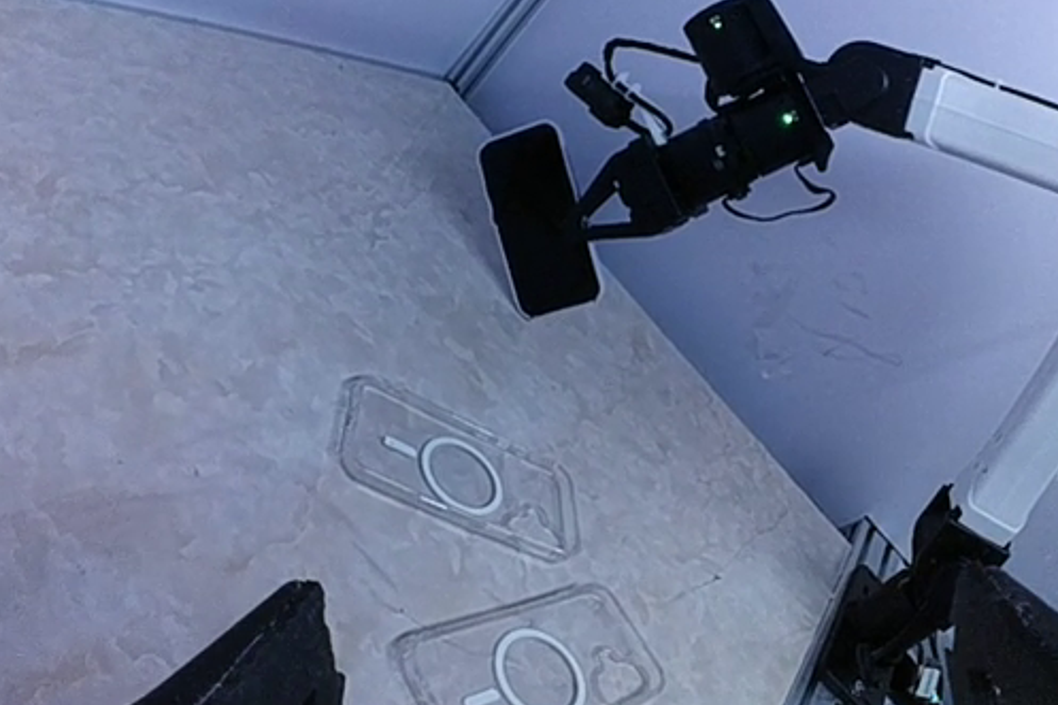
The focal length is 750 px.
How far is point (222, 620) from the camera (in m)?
0.244
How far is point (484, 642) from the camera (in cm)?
33.1
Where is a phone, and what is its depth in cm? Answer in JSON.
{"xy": [533, 199], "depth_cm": 58.7}
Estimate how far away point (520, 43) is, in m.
0.952
